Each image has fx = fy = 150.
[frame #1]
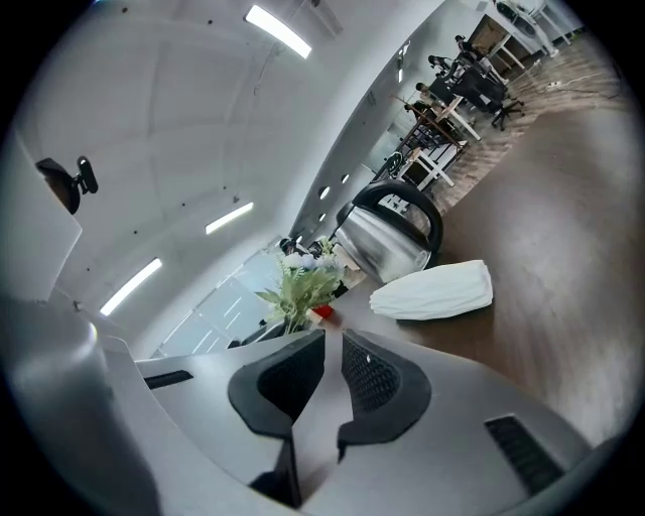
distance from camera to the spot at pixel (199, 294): 2.42 m
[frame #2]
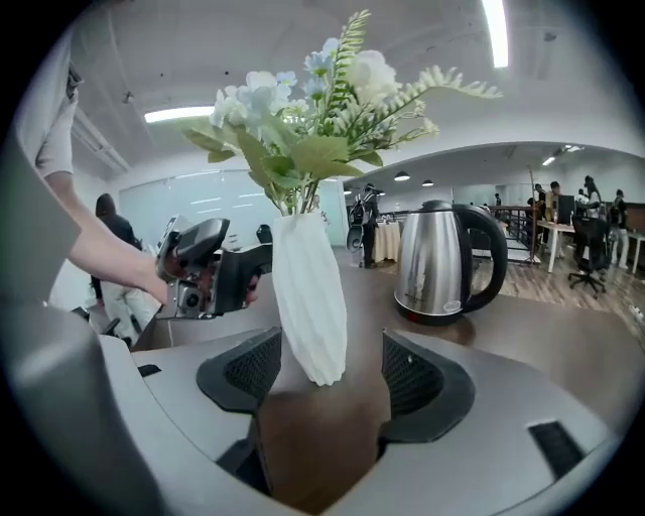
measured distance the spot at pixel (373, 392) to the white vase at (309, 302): 0.14 m
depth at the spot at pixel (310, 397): 0.14 m
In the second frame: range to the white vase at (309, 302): 0.13 m
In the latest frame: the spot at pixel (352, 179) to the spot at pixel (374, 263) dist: 2.89 m
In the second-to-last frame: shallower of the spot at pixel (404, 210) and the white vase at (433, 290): The white vase at (433, 290)
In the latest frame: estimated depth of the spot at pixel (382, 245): 2.61 m
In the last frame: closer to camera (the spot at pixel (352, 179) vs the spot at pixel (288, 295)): The spot at pixel (288, 295)
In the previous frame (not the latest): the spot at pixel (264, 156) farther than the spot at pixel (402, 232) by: 2.69 m
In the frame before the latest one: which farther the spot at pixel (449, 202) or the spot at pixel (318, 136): The spot at pixel (318, 136)
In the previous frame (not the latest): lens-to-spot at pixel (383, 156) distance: 6.25 m
